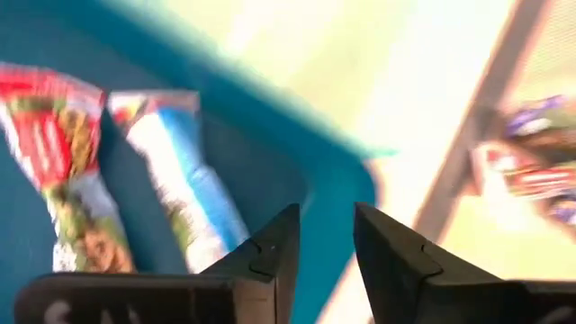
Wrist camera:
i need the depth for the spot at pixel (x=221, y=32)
17.5 cm
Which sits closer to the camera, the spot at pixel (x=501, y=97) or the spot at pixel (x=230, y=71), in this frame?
the spot at pixel (x=230, y=71)
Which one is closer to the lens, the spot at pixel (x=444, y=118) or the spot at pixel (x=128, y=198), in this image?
the spot at pixel (x=128, y=198)
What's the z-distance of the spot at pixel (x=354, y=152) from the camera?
19.4 cm
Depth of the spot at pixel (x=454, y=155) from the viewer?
21.2 cm
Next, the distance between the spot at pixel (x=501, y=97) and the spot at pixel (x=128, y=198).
26.9 cm
